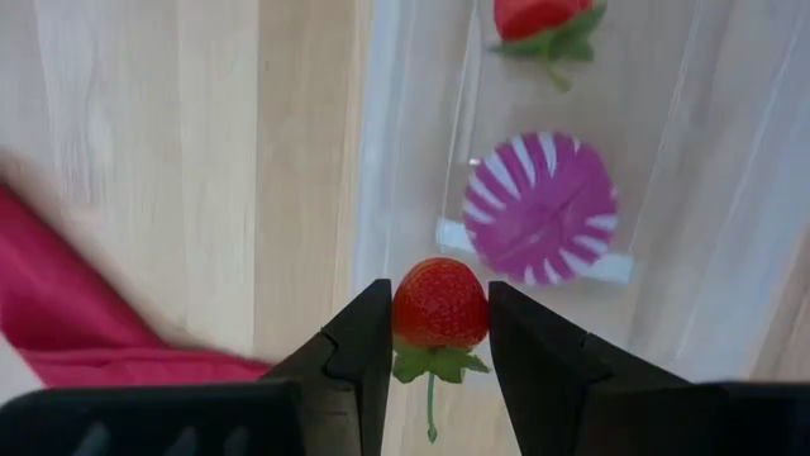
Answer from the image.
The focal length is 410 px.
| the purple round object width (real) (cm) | 4.9 |
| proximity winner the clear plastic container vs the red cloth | clear plastic container |
